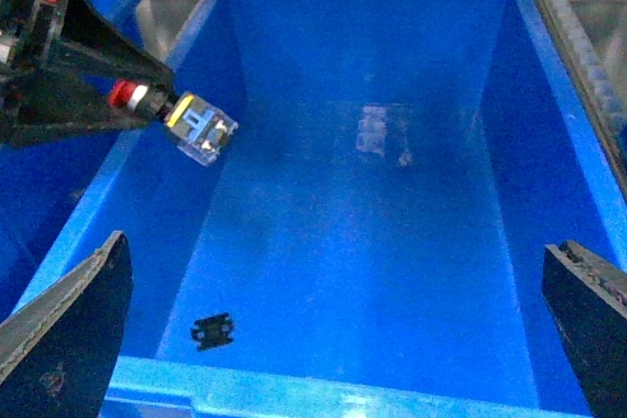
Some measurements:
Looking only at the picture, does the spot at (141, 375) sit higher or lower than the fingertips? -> The spot at (141, 375) is lower in the picture.
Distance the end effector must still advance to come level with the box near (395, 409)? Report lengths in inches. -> Depth-wise, along the approach, the box near (395, 409) lies in front of the fingers by 2.4 inches.
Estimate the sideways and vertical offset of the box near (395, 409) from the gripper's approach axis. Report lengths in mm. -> To center the box near (395, 409) on the tool axis, the gripper moves 37 millimetres right and 146 millimetres down.
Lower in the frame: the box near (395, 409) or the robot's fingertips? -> In the frame, the box near (395, 409) appears lower than the robot's fingertips.
